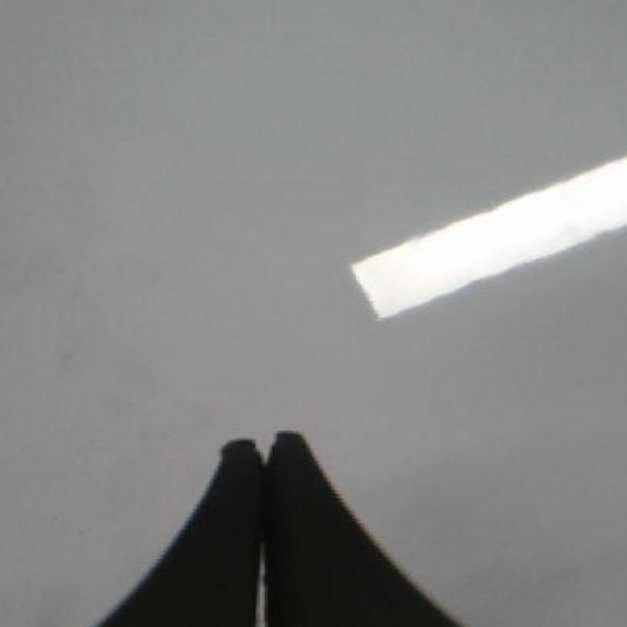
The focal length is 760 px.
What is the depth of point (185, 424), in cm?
29.6
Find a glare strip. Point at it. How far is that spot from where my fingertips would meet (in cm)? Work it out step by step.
Where the fingertips would meet: at (275, 493), depth ≈ 11.7 cm
Glare strip: at (561, 211), depth ≈ 26.5 cm
Forward = object depth − fingertip depth = 26.5 − 11.7 = 14.8 cm
Right of the fingertips ≈ 10.0 cm
Down from the fingertips ≈ -5.8 cm
Total distance = √(forward² + right² + down²) = √(14.8² + 10.0² + (-5.8)²) = 18.8 cm
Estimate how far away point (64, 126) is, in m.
0.396
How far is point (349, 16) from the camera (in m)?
0.338
